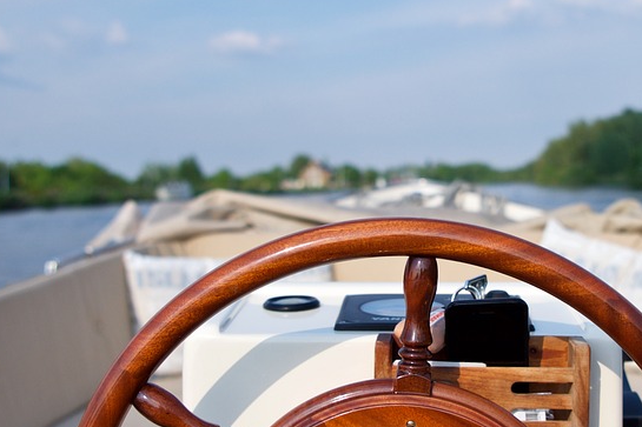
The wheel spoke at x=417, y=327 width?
23 mm
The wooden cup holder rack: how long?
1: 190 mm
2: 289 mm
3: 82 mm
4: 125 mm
1
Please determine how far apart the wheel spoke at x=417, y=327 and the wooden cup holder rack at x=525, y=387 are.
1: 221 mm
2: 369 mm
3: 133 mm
3
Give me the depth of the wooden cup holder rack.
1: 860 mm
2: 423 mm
1
